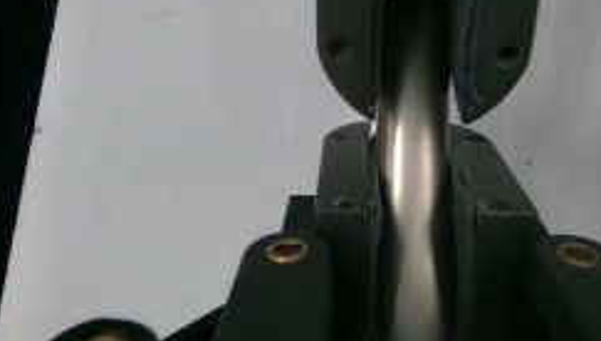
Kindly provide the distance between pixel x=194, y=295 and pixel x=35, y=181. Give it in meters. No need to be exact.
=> 0.05 m
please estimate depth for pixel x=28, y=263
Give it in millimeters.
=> 146 mm
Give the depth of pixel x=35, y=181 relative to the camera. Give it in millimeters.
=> 150 mm
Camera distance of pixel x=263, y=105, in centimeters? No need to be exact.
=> 14 cm
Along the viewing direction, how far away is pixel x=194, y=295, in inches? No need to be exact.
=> 5 in
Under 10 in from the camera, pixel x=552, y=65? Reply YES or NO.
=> YES
